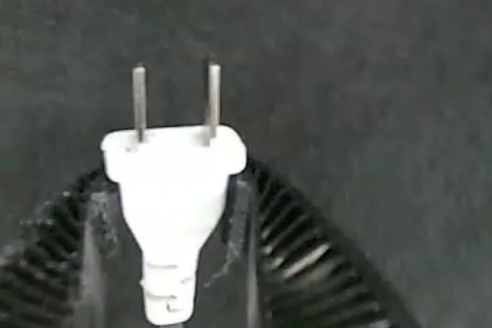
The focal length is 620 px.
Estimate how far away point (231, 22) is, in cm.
13.8
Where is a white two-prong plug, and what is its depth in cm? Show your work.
Pixel: (172, 172)
Edge pixels: (122, 205), (240, 171)
Span in pixels = √((240 - 122)² + (205 - 171)²) = 123 px
Actual span ≈ 2.4 cm
Depth = focal length × actual span / span in pixels = 620 × 2.4 / 123 = 12.1 cm
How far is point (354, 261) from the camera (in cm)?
10.0
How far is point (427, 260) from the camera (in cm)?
17.4
